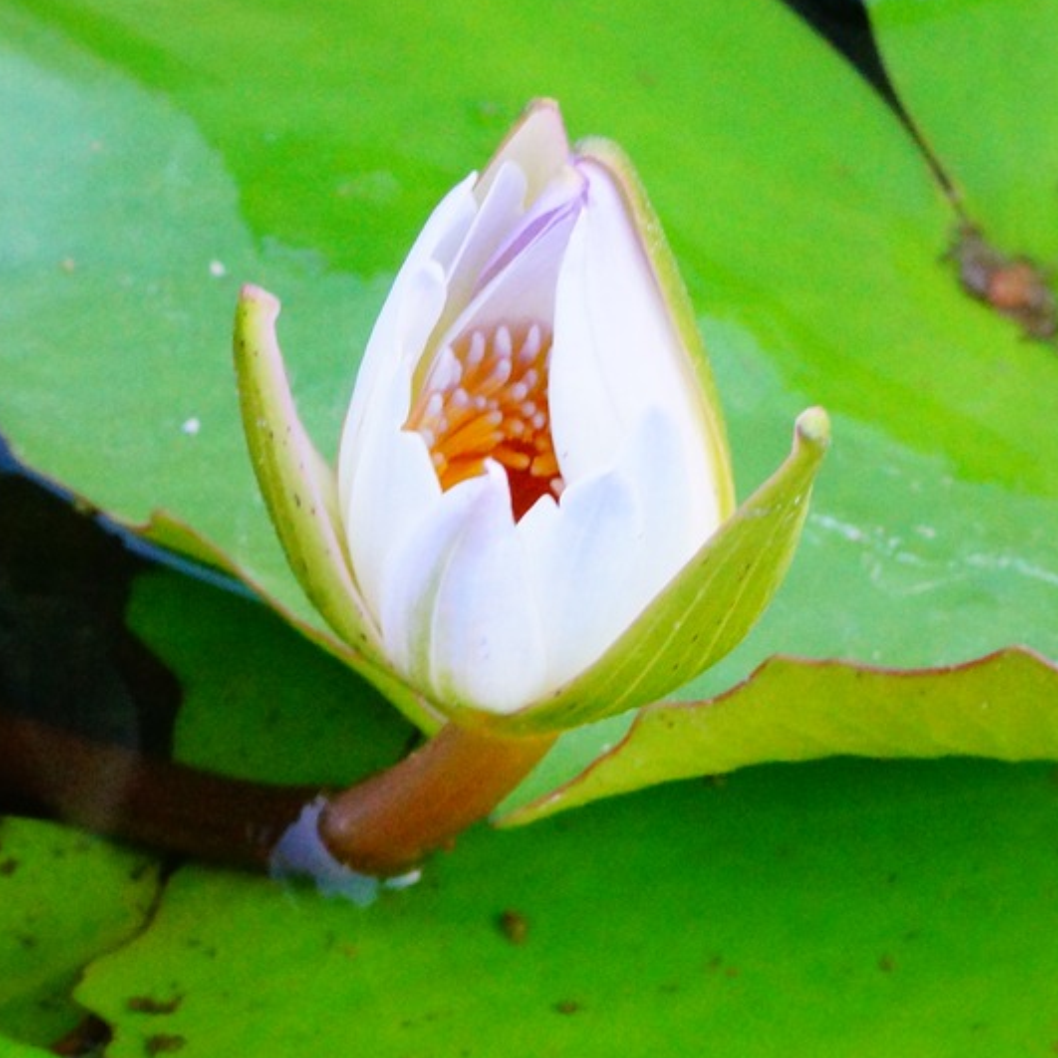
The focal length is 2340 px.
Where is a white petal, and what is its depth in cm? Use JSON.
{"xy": [626, 363], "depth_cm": 21.6}
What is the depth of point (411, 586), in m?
0.216
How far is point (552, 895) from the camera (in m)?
0.287
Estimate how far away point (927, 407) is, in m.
0.299
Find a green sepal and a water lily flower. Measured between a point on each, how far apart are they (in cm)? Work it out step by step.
Green sepal: pixel (305, 501), depth ≈ 21.7 cm
Water lily flower: pixel (527, 461), depth ≈ 23.0 cm
Offset across the image ≈ 2.1 cm
Depth offset = 23.0 − 21.7 = 1.3 cm
Straight-line distance = √(offset across the image² + depth offset²) = √(2.1² + 1.3²) = 2.5 cm
